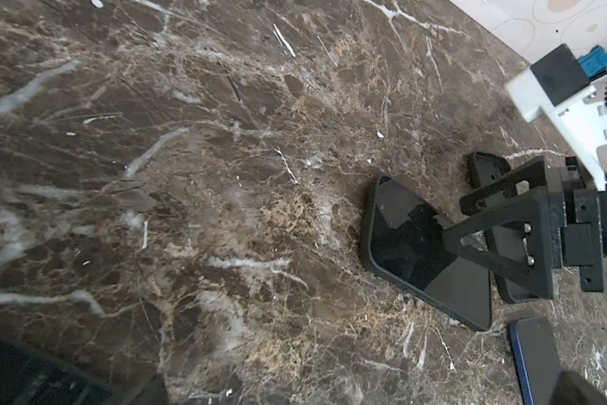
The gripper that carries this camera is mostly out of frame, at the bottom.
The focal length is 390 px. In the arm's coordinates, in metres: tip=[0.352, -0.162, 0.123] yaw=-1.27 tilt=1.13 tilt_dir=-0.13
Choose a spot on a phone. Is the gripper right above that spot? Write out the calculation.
Phone: pixel (405, 253)
Going straight down, the gripper lands at: (178, 404)
Offset right in the picture ≈ 0.137 m
Offset up in the picture ≈ 0.088 m
Picture right, in the arm's axes = (cos(yaw), sin(yaw)) = (cos(-1.27), sin(-1.27)) = (0.296, -0.955)
Picture up, in the arm's axes = (-sin(yaw), cos(yaw)) = (0.955, 0.296)
Move = offset right × picture right + offset up × picture up = 0.137 × (0.296, -0.955) + 0.088 × (0.955, 0.296) = (0.125, -0.105) m
New position = tip + move = (0.352, -0.162) + (0.125, -0.105) = (0.477, -0.267) m
Distance to move = √(0.125² + (-0.105)²) = 0.163 m
Lined up (within 0.02 m)? 0.163 ≥ 0.02, so no
